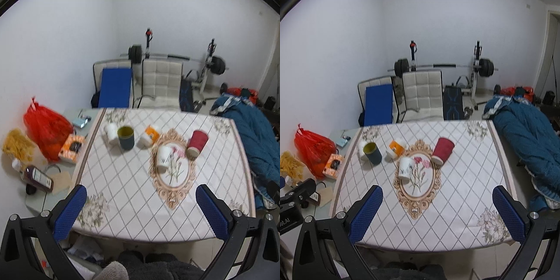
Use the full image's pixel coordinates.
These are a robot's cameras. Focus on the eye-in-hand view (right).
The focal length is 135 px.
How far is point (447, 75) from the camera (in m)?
2.152
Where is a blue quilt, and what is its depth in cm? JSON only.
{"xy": [538, 150], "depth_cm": 103.3}
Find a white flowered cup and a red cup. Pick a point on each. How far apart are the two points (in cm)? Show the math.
White flowered cup: at (405, 167), depth ≈ 55.9 cm
Red cup: at (443, 150), depth ≈ 60.3 cm
Difference across the image ≈ 17.7 cm
Depth difference = 60.3 - 55.9 = 4.4 cm
Distance = √(difference across the image² + depth difference²) = √(17.7² + 4.4²) = 18.2 cm
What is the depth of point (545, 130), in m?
1.201
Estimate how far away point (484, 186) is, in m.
0.553
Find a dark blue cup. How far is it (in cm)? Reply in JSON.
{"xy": [372, 153], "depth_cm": 56.5}
